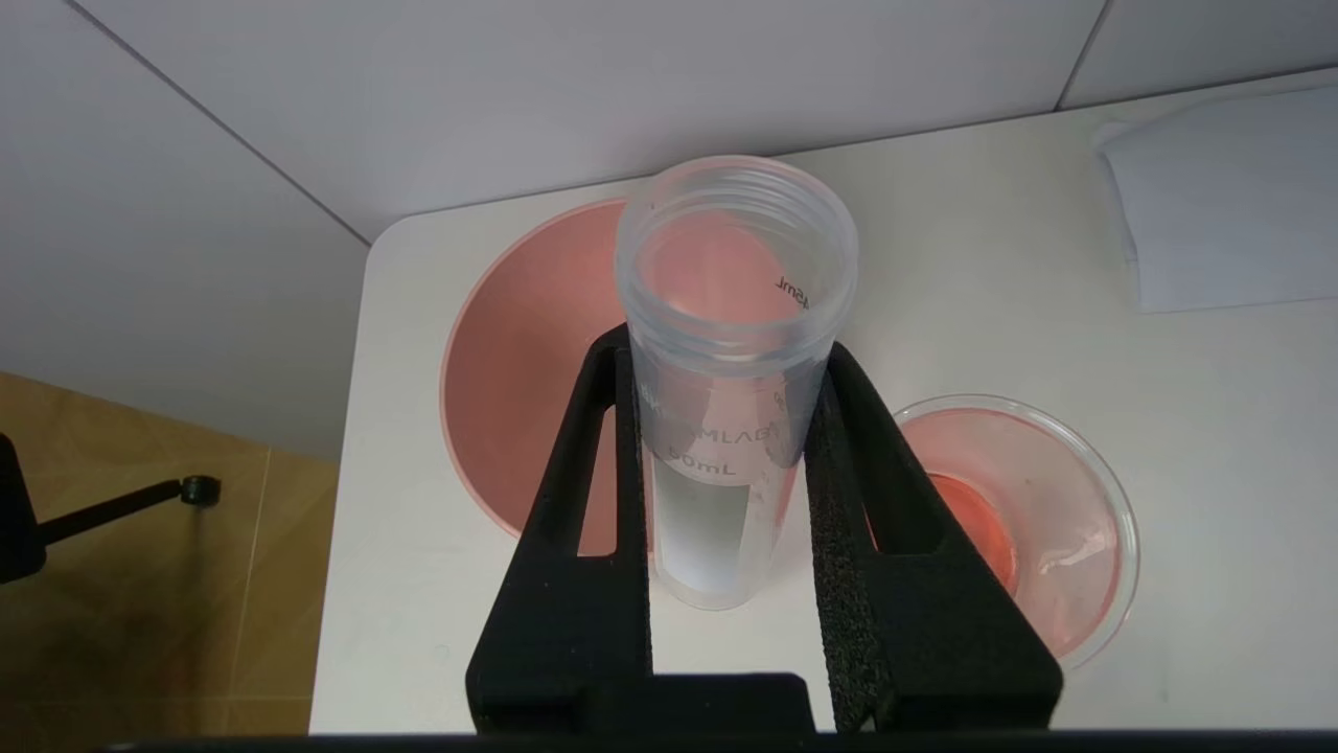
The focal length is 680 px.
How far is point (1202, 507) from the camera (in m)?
0.270
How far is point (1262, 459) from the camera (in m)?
0.271
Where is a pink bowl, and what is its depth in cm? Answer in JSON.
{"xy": [540, 306], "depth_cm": 31.4}
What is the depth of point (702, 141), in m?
0.354
